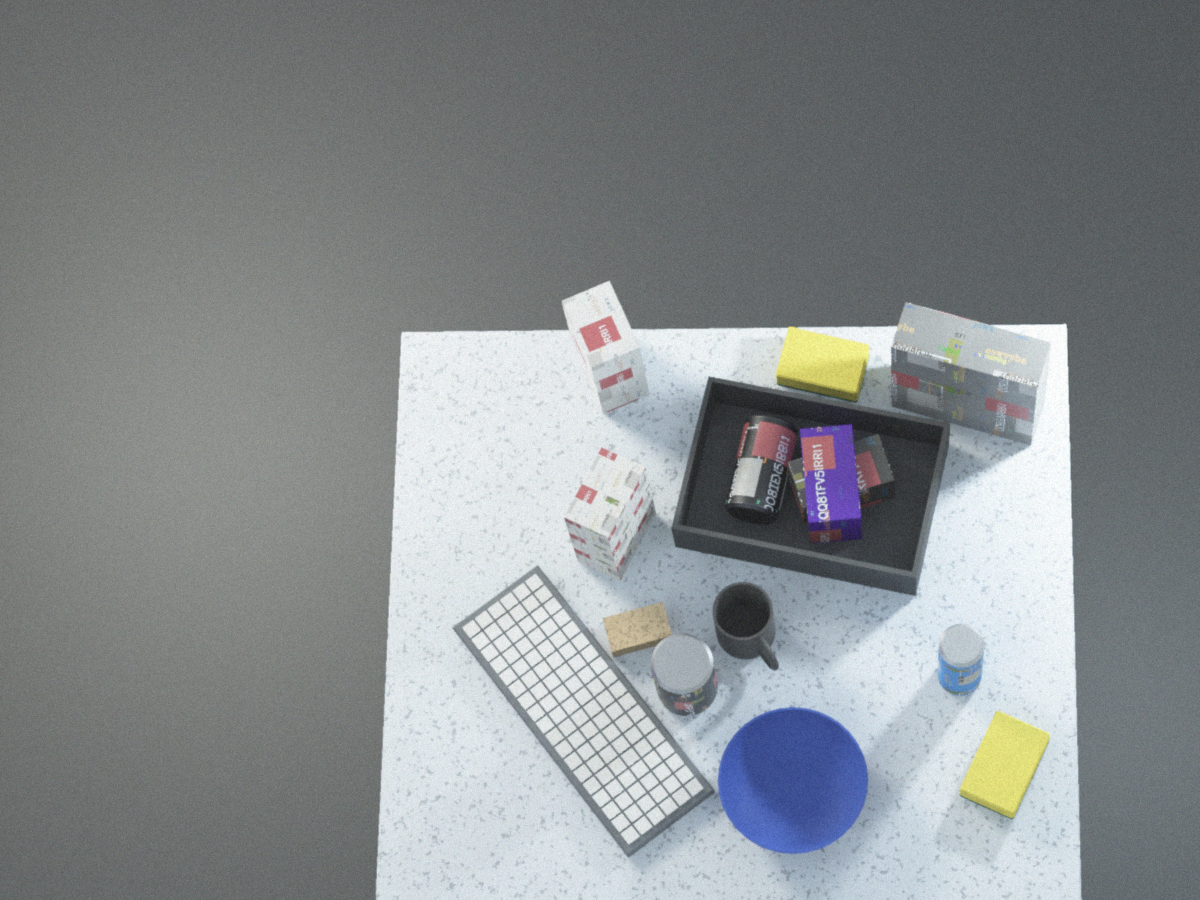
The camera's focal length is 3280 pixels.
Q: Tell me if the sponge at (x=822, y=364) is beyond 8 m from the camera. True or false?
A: False
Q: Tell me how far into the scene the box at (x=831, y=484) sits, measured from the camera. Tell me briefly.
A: Estimated at 3.93 m.
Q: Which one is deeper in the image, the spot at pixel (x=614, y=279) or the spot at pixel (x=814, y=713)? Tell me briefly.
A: The spot at pixel (x=614, y=279).
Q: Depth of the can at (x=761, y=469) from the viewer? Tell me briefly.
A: Somewhere near 3.97 m.
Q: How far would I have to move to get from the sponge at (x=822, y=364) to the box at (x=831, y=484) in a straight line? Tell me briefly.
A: ~0.18 m
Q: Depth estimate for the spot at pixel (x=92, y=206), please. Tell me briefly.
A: Depth: 5.16 m.
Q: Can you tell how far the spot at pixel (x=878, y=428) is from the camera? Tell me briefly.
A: 4.02 m.
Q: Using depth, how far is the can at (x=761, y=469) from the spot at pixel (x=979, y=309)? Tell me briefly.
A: It comes to 1.10 m.
